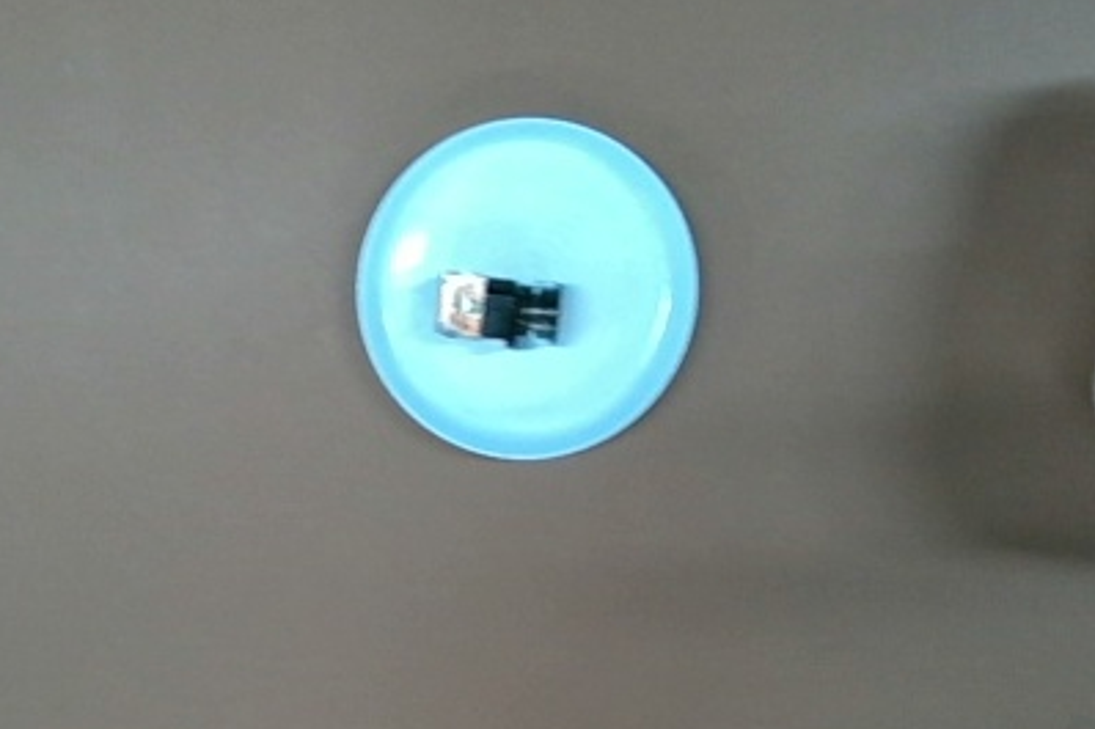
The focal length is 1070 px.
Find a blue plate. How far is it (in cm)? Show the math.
Pixel: (513, 199)
Edge pixels: (529, 119), (529, 458)
Apparent size = 458 - 119 = 339 px
Actual size ≈ 18.5 cm
Distance = focal length · actual size / apparent size = 1070 · 18.5 / 339 = 58.4 cm
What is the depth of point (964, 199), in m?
0.577
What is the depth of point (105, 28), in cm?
60.1
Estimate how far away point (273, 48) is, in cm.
59.4
